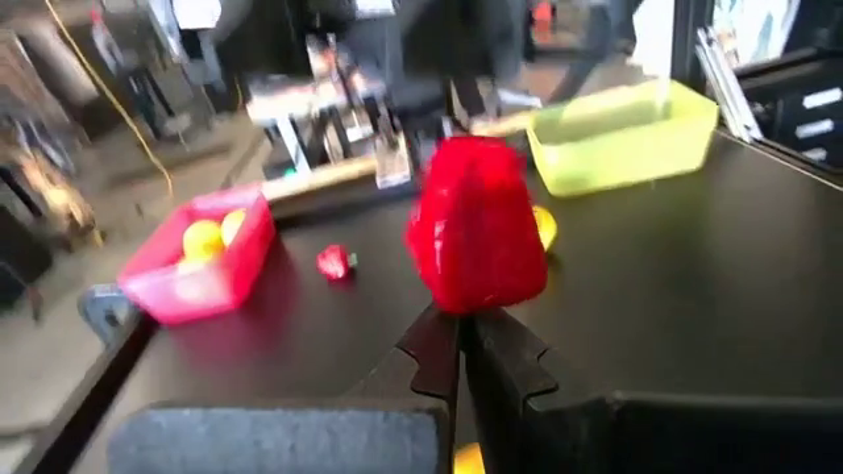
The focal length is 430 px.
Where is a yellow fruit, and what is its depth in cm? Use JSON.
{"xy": [203, 244], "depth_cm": 54.2}
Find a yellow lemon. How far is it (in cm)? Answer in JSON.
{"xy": [548, 223], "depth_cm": 39.6}
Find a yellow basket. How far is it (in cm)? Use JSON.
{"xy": [622, 137], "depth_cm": 44.1}
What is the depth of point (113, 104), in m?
4.526
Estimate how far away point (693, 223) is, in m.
0.398
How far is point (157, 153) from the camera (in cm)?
471.0
